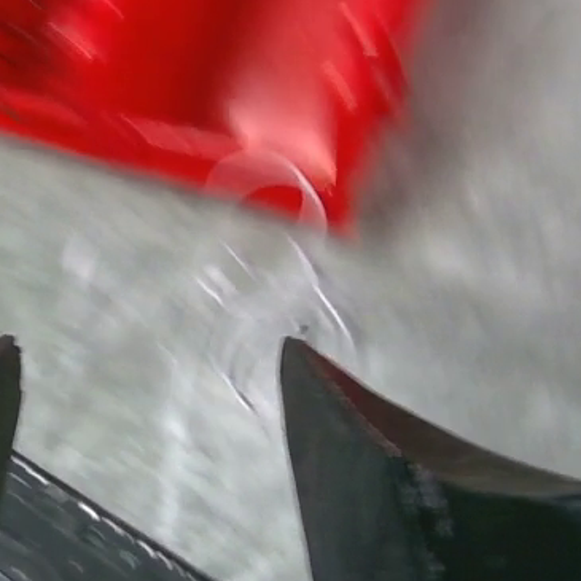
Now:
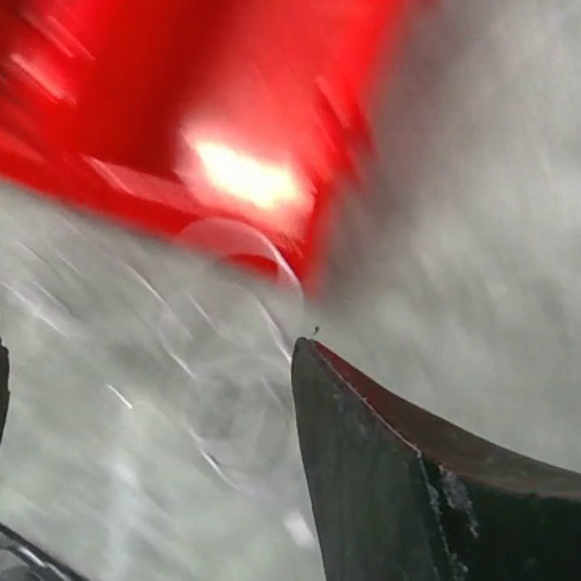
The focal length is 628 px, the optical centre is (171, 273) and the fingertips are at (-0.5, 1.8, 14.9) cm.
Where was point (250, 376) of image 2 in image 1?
[293, 324]
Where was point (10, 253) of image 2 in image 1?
[61, 220]
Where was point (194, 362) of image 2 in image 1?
[238, 314]
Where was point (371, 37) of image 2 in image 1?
out of view
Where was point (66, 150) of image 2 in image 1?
[103, 110]
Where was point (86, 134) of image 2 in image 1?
[119, 92]
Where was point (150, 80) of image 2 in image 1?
[186, 39]
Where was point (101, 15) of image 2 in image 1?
out of view
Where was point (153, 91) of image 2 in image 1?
[190, 50]
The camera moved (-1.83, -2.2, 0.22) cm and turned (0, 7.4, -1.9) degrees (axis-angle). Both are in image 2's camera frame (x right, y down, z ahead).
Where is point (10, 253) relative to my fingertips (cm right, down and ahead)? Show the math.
Match in image 1: (61, 220)
Lens distortion: small
Corrected for the turn = (61, 220) rotated by (0, -7.4, 1.9) degrees = (-23, 213)
Parallax in y = 213 - 253 = -40 px
Pixels from centre = 213 - 273 = -60 px
Depth = (focal length * move down - pixels from centre * move ahead) / parallax = (628 * (-2.2) - (-60) * 0.22) / (-40) = (-1381.6 - (-13.2)) / (-40) = -1368.4 / (-40) = 34.2 cm
Right of the camera = (x - centre x) * depth / focal length = (10 - 171) * 34.2 / 628 = -8.8 cm
Down from the camera = (y - centre y) * depth / focal length = (253 - 273) * 34.2 / 628 = -1.1 cm
Offset = (right, down, depth) - fingertips = (-8.8, -1.1, 34.2) - (-0.5, 1.8, 14.9) = (-8.3, -2.9, 19.3) cm
Between the fingers? no
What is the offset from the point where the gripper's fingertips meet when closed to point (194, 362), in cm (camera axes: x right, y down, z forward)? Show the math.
Match in image 1: (238, 314)
Lens distortion: small
Corrected for the turn = (238, 314) rotated by (0, -7.4, 1.9) degrees = (155, 315)
Parallax in y = 315 - 362 = -47 px
Pixels from centre = 315 - 273 = 42 px
Depth = (focal length * move down - pixels from centre * move ahead) / parallax = (628 * (-2.2) - 42 * 0.22) / (-47) = (-1381.6 - 9.24) / (-47) = -1390.84 / (-47) = 29.6 cm
Right of the camera = (x - centre x) * depth / focal length = (194 - 171) * 29.6 / 628 = 1.1 cm
Down from the camera = (y - centre y) * depth / focal length = (362 - 273) * 29.6 / 628 = 4.2 cm
Offset = (right, down, depth) - fingertips = (1.1, 4.2, 29.6) - (-0.5, 1.8, 14.9) = (1.6, 2.4, 14.7) cm
Between the fingers? no
